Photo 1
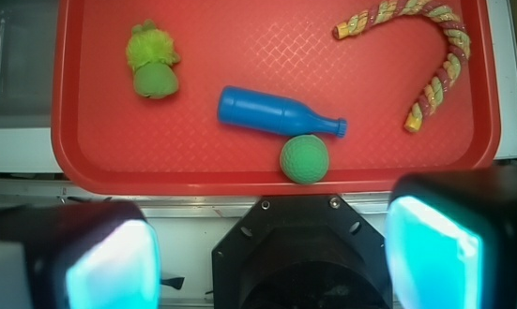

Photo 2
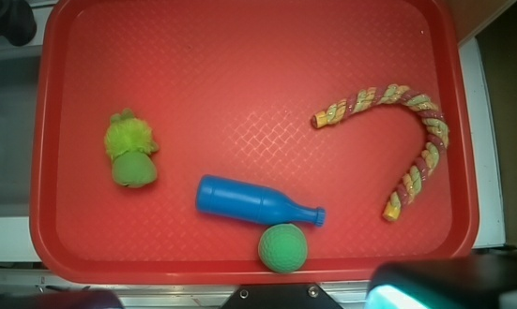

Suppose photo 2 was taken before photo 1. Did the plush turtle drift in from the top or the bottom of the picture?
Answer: the bottom
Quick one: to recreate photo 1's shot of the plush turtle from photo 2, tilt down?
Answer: yes
